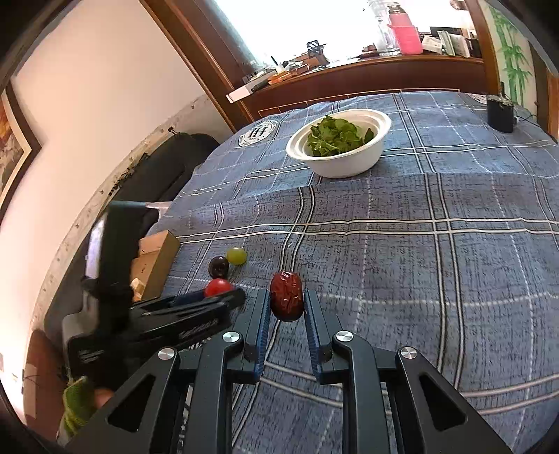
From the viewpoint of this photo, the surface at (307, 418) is 12 cm away.
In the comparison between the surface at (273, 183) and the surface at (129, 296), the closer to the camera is the surface at (129, 296).
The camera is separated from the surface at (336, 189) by 25 cm.
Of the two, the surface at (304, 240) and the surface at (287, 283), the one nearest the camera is the surface at (287, 283).
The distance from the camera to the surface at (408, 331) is 13 cm.
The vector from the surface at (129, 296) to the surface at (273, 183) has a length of 29 cm.
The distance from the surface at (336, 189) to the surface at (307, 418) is 24 cm.
